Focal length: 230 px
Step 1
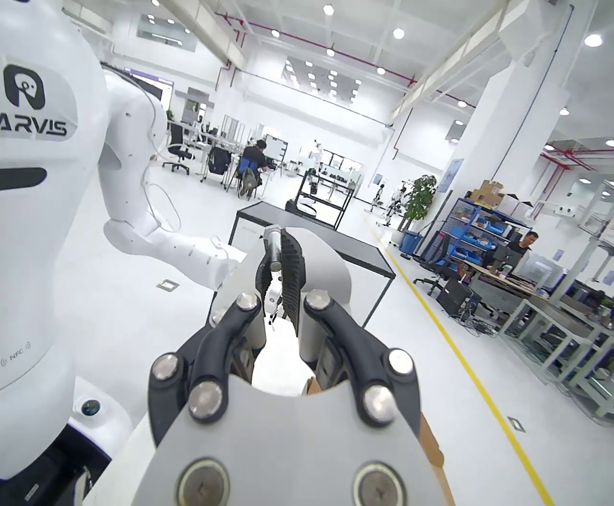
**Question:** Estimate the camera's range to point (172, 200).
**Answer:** 3.32 meters

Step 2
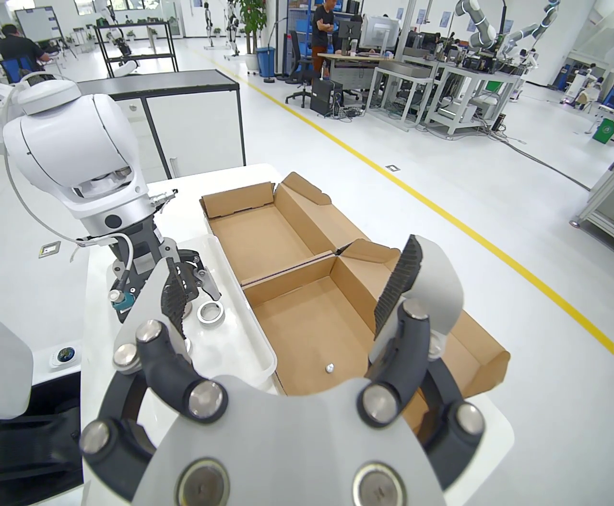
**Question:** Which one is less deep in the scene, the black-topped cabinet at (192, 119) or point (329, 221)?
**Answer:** point (329, 221)

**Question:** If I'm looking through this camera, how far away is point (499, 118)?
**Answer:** 3.45 meters

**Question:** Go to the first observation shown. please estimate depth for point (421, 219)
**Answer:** 5.47 meters

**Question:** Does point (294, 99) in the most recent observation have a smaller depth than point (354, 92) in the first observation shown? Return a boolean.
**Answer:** true

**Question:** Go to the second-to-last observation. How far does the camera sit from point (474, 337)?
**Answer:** 2.77 meters

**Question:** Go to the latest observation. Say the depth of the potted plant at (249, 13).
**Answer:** 4.72 meters

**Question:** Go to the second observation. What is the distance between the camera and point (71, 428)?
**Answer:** 0.57 meters

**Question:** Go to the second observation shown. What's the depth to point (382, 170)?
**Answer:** 2.34 meters

